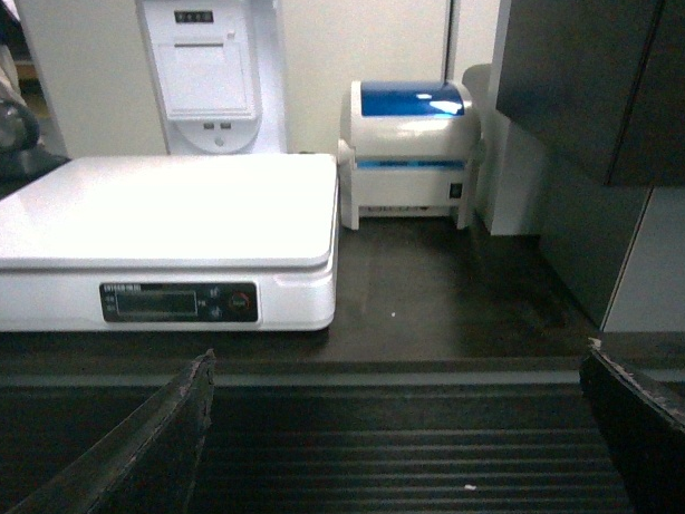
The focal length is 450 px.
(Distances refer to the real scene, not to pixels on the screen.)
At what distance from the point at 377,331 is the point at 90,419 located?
268 mm

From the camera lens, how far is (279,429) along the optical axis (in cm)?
40.7

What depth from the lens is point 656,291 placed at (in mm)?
383

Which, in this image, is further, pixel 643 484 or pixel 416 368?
pixel 416 368

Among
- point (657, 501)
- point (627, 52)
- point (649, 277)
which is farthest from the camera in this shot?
point (649, 277)

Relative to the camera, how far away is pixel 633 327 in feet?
1.332

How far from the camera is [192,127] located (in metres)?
0.649

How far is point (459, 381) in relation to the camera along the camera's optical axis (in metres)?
0.398

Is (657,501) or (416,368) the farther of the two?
(416,368)

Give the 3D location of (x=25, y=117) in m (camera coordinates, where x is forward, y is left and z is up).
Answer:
(0.786, 0.551, 0.242)

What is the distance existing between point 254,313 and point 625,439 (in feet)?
1.053

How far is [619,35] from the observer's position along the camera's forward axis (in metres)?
0.268

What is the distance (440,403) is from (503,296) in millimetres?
138

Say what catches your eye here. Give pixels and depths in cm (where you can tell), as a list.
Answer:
- dark cabinet (594,157): 29.4 cm
- scale (164,212)

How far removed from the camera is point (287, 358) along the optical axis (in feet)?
1.258

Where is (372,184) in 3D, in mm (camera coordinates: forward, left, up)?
(575, -38, 93)

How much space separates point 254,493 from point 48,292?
0.884 ft

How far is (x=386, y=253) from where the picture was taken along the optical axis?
0.552m
